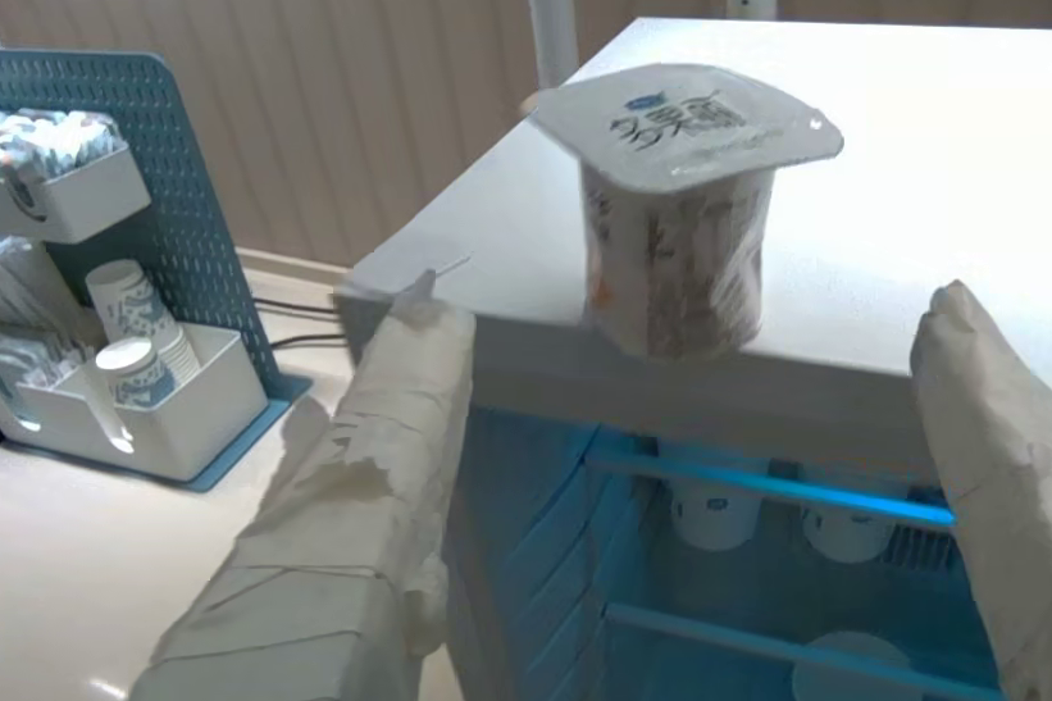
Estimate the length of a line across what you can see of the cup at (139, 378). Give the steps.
True size: about 7.4 cm
Edge pixels: (120, 341), (154, 406)
Apparent size = sqrt((154 - 120)^2 + (406 - 341)^2) = 73 px
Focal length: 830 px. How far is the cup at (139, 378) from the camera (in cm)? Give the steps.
Depth = focal length * true size / apparent size = 830 * 7.4 / 73 = 84.1 cm
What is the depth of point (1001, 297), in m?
0.235
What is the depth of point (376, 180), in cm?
106.0
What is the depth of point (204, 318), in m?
0.923
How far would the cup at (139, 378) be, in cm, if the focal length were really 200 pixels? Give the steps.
Depth = focal length * true size / apparent size = 200 * 7.4 / 73 = 20.3 cm
